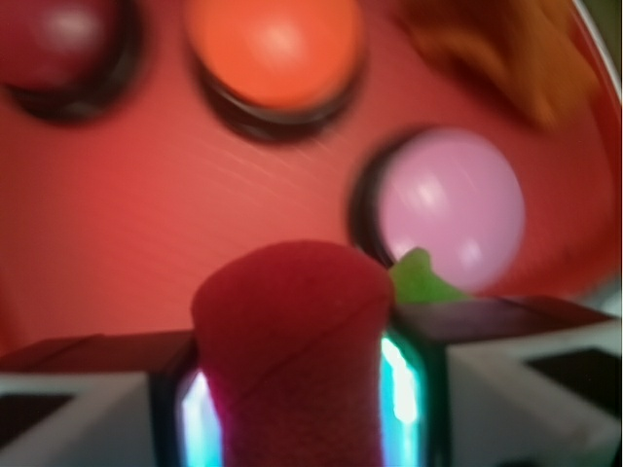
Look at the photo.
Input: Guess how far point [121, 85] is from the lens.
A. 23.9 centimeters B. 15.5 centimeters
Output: B. 15.5 centimeters
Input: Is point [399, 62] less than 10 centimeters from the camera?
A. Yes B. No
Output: B. No
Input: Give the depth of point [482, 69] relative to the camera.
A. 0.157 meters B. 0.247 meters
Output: A. 0.157 meters
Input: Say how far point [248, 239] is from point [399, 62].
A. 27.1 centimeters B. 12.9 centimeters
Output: B. 12.9 centimeters
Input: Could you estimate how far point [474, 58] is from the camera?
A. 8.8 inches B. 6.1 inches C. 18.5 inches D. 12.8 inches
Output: B. 6.1 inches
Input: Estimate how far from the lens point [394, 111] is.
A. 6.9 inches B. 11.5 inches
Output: A. 6.9 inches
